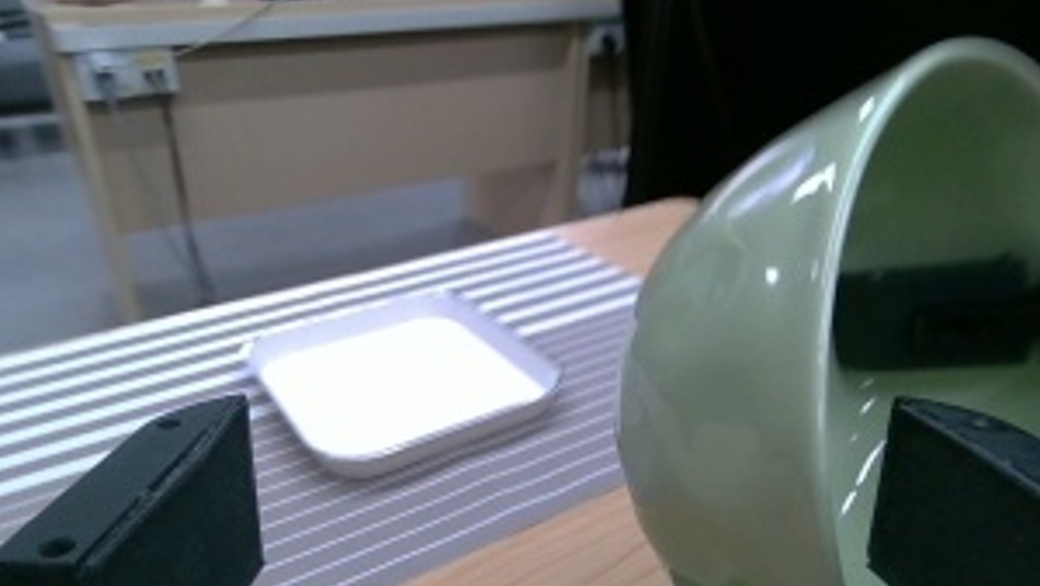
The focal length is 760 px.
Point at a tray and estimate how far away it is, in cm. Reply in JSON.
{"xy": [400, 379], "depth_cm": 44.5}
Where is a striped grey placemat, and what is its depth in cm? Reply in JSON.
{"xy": [53, 400], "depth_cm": 42.7}
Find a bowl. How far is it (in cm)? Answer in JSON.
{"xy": [944, 171], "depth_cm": 16.3}
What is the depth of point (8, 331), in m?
1.820
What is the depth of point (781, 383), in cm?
11.1
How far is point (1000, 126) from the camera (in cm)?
15.1
